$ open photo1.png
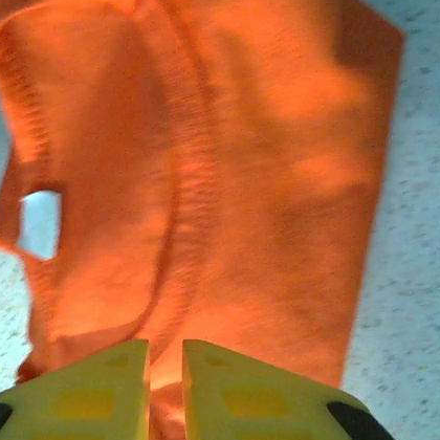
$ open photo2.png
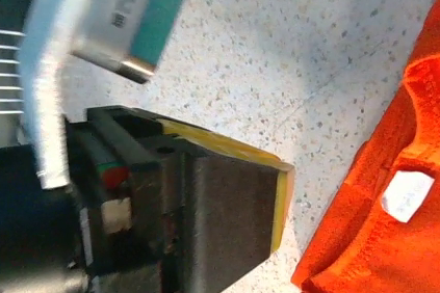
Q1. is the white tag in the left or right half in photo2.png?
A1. right

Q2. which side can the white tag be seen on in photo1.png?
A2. left

